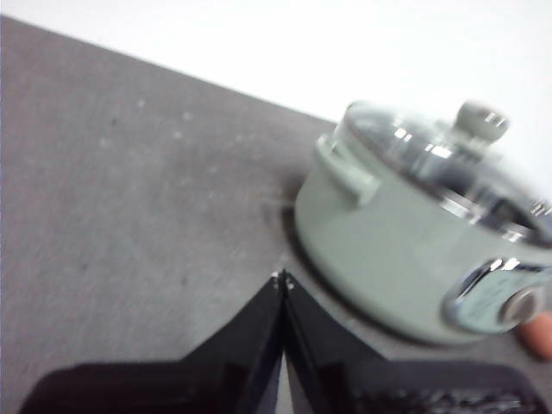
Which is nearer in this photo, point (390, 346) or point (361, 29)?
point (390, 346)

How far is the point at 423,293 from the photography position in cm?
32.0

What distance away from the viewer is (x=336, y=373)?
0.198 ft

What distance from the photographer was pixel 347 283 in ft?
1.14

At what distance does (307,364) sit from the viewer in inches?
3.26

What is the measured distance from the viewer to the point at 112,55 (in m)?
0.67

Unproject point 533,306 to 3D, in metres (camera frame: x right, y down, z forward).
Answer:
(0.203, 0.080, 0.318)

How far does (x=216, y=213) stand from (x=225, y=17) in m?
0.45

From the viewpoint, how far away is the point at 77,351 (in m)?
0.24

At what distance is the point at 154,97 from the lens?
59.2cm

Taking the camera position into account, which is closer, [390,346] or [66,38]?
[390,346]

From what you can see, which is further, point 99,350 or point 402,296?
point 402,296

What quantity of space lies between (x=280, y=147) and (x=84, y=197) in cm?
34.4

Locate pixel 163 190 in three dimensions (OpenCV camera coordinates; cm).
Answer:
(-12.3, -1.8, 40.6)

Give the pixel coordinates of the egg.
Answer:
(542, 335)

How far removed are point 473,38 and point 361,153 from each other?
66.7 centimetres

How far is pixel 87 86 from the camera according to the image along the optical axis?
0.53 metres

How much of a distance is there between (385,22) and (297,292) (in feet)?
2.57

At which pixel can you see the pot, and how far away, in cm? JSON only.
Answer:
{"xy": [388, 250], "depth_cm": 31.8}
